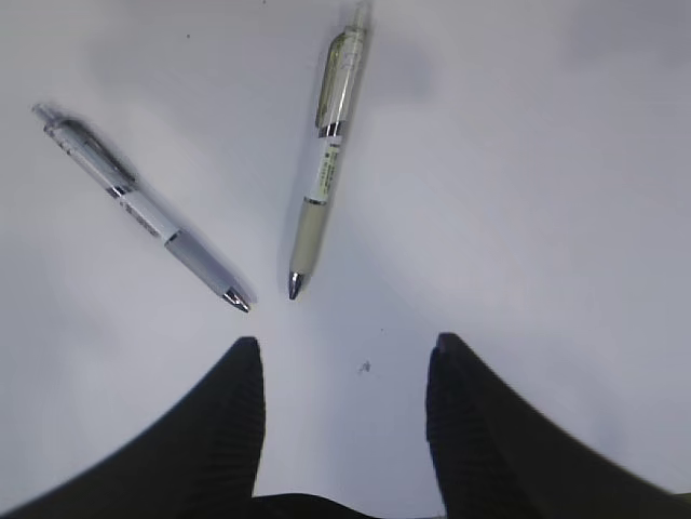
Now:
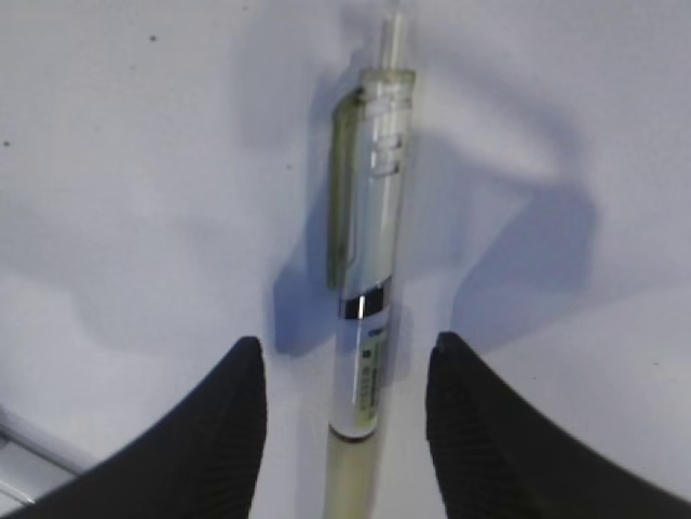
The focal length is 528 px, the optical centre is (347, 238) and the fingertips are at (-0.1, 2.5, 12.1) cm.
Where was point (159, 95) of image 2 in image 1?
out of view
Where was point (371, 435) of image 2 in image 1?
[325, 203]
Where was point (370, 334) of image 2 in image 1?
[331, 145]
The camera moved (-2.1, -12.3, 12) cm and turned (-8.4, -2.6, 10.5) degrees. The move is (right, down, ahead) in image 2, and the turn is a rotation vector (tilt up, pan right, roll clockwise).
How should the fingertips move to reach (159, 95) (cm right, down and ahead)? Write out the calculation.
Match in image 1: out of view, so can't triangulate
Depth by eye ≈ 11.0 cm
Right of the camera = (x - centre x) · depth / focal length = (159 - 347) · 11.0 / 528 = -3.9 cm
Down from the camera = (y - centre y) · depth / focal length = (95 - 238) · 11.0 / 528 = -3.0 cm
From the fingertips = (right, down, depth) - fingertips = (-3.9, -3.0, 11.0) - (-0.1, 2.5, 12.1) = (-3.8, -5.5, -1.1) cm
Between the fingers? no
